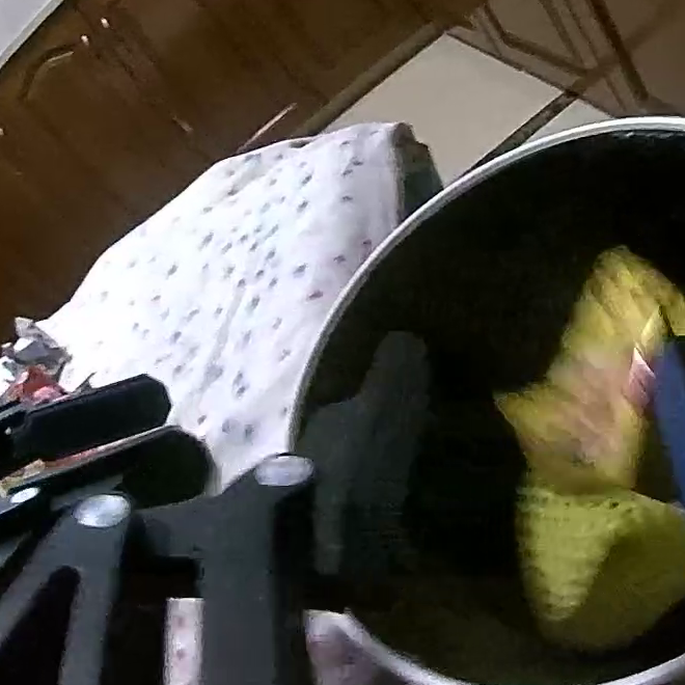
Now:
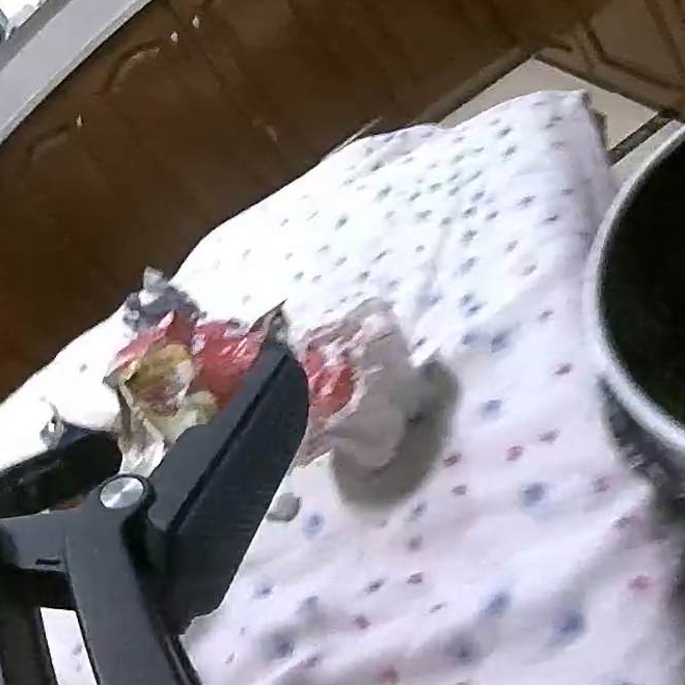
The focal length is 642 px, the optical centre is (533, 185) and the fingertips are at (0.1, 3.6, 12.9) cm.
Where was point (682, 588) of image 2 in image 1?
out of view
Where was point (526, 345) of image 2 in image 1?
[268, 440]
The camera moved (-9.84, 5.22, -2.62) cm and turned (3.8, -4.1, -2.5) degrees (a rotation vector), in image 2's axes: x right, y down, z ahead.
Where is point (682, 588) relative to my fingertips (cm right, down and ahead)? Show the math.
In image 1: out of view, so can't triangulate
Depth by eye ≈ 16.5 cm
Right of the camera ≈ 4.6 cm
Down from the camera ≈ 12.4 cm
From the fingertips = (right, down, depth) − fingertips = (4.6, 12.4, 16.5) − (0.1, 3.6, 12.9) = (4.5, 8.8, 3.6) cm
Between the fingers? no
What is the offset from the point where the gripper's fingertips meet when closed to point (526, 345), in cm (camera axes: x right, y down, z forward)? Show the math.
In image 1: (268, 440)
Lens distortion: too large to triangulate
Depth by eye ≈ 26.8 cm
Right of the camera = (x − centre x) × depth / focal length = (526 − 533) × 26.8 / 642 = -0.3 cm
Down from the camera = (y − centre y) × depth / focal length = (345 − 185) × 26.8 / 642 = 6.7 cm
From the fingertips = (right, down, depth) − fingertips = (-0.3, 6.7, 26.8) − (0.1, 3.6, 12.9) = (-0.4, 3.1, 13.9) cm
Between the fingers? no
